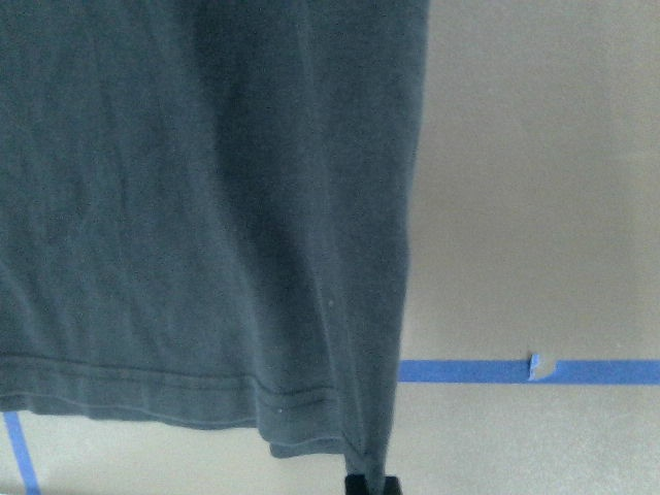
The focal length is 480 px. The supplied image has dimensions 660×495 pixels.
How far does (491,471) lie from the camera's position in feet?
0.656

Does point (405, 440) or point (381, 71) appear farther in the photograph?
point (405, 440)

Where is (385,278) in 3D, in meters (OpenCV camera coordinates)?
(0.018, 0.011, 0.160)

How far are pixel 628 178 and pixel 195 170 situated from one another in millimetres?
163

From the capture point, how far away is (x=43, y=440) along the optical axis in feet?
0.828

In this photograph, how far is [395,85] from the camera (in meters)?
0.163

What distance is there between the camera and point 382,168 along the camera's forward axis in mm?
164

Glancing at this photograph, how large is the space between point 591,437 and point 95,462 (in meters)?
0.236

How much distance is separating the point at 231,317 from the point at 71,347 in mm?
87

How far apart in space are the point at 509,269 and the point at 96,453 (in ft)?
0.732

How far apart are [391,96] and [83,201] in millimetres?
144

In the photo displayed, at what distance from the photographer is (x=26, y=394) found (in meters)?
0.244

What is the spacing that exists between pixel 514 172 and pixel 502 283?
4.2cm

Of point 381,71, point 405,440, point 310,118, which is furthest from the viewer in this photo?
point 405,440

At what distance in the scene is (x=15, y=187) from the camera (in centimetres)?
21.8

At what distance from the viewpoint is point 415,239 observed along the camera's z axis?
18.6 cm

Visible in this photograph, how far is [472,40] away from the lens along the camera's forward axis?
16.7cm

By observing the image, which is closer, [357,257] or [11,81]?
[357,257]

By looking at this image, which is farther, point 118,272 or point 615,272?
point 118,272

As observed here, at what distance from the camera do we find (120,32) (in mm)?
191

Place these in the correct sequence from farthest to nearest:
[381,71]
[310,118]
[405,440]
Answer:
[405,440], [310,118], [381,71]

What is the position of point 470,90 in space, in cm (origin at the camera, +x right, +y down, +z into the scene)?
(5.0, -5.6, 17.0)

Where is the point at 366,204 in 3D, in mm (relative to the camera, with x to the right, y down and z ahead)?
(12, -14, 164)
